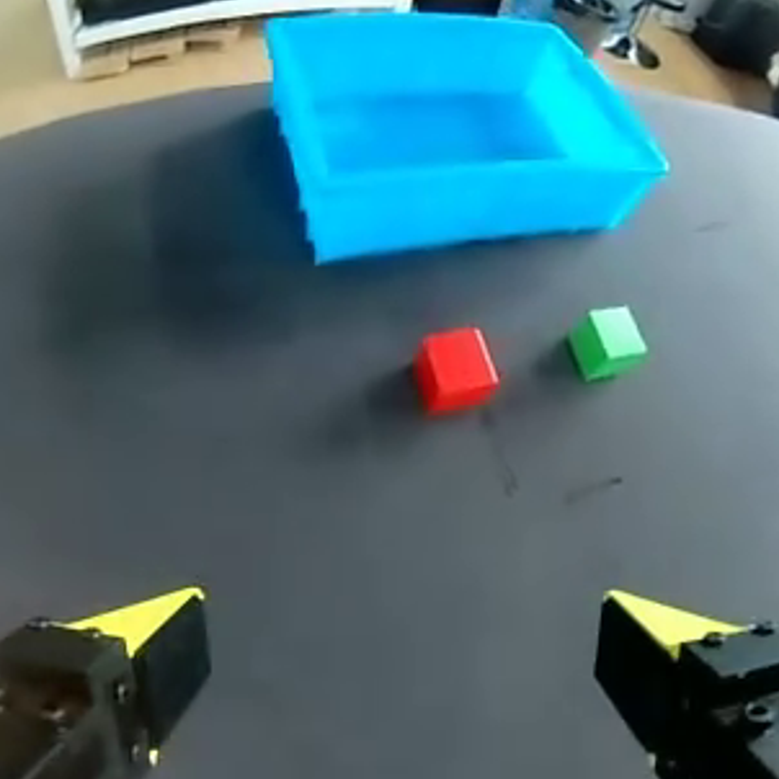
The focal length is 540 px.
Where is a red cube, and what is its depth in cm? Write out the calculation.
Pixel: (455, 362)
Edges: (419, 378), (492, 360)
Span in the image = sqrt((492 - 419)^2 + (378 - 360)^2) = 75 px
Physical span ≈ 3.6 cm
Depth = focal length * physical span / span in the image = 540 * 3.6 / 75 = 25.9 cm
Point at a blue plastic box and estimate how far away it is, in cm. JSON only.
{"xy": [437, 130], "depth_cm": 35.5}
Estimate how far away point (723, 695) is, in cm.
5.7
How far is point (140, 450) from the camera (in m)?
0.246
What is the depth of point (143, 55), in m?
1.303
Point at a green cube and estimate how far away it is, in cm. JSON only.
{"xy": [610, 344], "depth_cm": 28.1}
